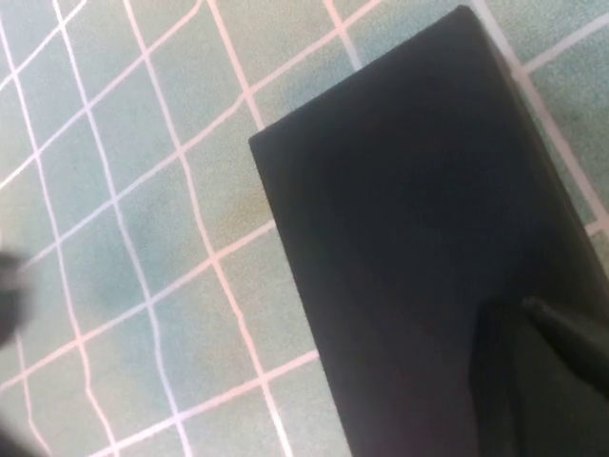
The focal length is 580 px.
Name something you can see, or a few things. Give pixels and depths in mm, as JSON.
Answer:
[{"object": "lid", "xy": [399, 237], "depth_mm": 142}]

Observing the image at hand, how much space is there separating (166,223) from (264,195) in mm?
46

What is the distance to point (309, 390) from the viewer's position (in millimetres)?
194

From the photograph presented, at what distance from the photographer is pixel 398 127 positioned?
14.4 cm

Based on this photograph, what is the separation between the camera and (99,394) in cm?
24.4

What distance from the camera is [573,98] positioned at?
165mm

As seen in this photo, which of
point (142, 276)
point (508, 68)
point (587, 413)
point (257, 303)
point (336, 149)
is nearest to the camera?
point (587, 413)

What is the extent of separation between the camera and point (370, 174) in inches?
5.78

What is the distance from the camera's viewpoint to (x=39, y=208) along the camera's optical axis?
0.917 feet

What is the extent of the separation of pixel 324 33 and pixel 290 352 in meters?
0.116

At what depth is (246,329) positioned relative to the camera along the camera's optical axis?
20.9cm

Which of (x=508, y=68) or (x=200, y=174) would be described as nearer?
(x=508, y=68)

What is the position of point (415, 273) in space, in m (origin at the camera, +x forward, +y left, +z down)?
(0.139, -0.027, 0.008)

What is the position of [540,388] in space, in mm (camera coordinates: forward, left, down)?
(83, -34, 21)

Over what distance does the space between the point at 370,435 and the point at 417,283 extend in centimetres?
4.0

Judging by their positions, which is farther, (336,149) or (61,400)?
(61,400)

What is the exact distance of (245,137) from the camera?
0.739ft

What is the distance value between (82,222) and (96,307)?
0.040m
